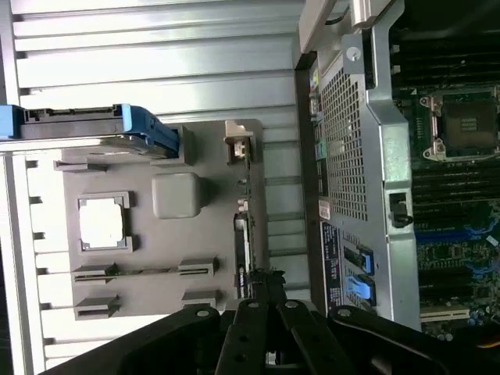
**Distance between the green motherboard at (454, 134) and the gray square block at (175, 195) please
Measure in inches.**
~11.8 inches

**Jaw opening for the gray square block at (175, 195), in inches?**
1.2 inches

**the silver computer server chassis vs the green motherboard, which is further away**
The green motherboard, by depth.

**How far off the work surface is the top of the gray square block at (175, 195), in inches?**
It reaches 5.7 inches.

